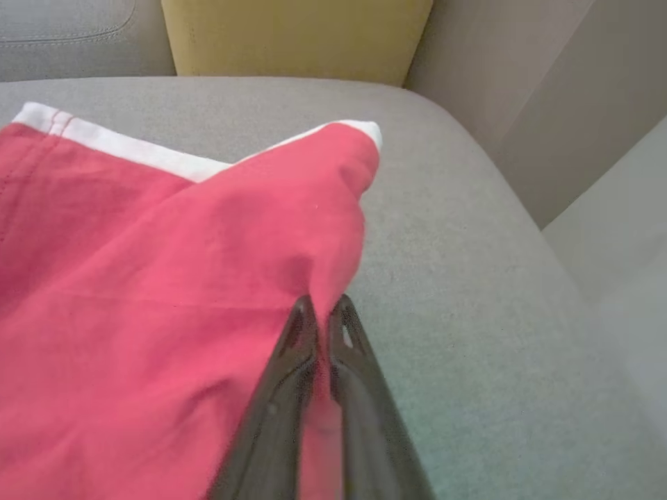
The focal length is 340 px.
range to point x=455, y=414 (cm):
17.8
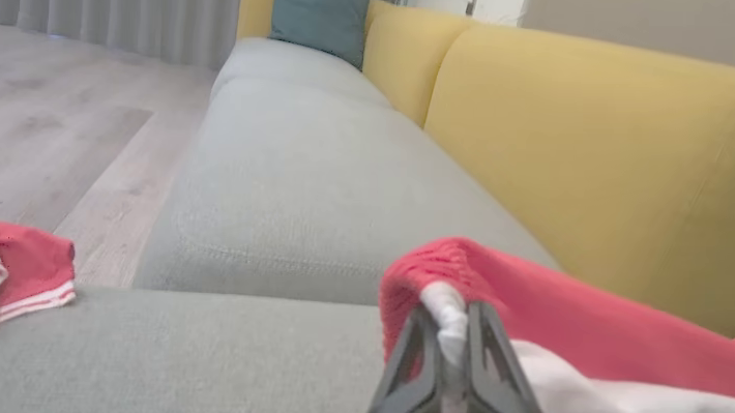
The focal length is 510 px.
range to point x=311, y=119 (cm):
109.2
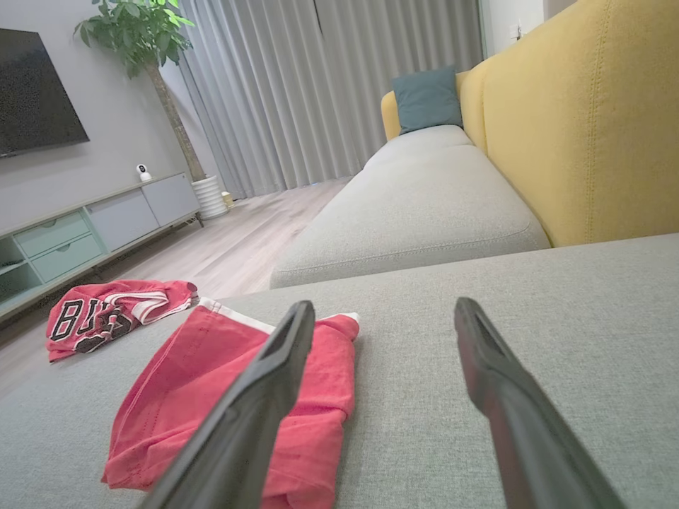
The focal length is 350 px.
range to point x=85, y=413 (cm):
35.5
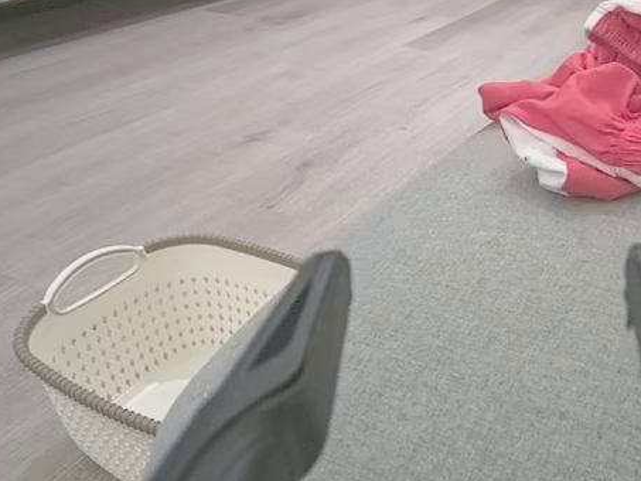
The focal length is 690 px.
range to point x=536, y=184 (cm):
41.3
